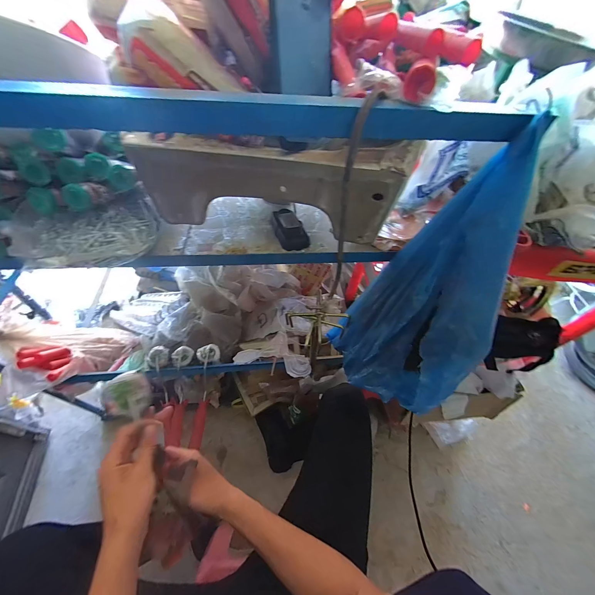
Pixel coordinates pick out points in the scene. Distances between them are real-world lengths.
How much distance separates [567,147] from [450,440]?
43.07 inches

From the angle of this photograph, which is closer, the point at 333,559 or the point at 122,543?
the point at 122,543

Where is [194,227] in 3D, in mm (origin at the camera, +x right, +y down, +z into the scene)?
(-192, -130, 483)

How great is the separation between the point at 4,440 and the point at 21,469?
0.14 metres

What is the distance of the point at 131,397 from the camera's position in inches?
14.56

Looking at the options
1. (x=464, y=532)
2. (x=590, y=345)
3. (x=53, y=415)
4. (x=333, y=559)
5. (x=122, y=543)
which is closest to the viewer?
(x=122, y=543)

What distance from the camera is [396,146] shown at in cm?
33.5

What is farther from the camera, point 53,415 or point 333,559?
point 53,415

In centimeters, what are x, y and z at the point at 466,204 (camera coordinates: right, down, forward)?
(21.1, -11.6, 32.5)

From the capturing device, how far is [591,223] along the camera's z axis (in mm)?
325

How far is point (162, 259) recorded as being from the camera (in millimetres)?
416

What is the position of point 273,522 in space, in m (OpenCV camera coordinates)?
(-0.038, 0.349, 0.404)

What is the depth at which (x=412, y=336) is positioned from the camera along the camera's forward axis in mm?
428

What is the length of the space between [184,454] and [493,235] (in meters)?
0.54

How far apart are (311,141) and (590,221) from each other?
0.36 m

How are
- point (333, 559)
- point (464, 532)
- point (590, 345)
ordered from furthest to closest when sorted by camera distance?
point (590, 345) > point (464, 532) > point (333, 559)

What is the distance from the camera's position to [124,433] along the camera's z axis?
14.26 inches

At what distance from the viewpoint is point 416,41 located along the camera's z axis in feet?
0.88

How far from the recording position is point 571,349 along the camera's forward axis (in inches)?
53.08

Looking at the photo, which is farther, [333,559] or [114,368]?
[114,368]

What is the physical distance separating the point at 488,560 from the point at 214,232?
4.460 ft

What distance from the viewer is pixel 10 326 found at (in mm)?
647

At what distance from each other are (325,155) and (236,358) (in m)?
0.61
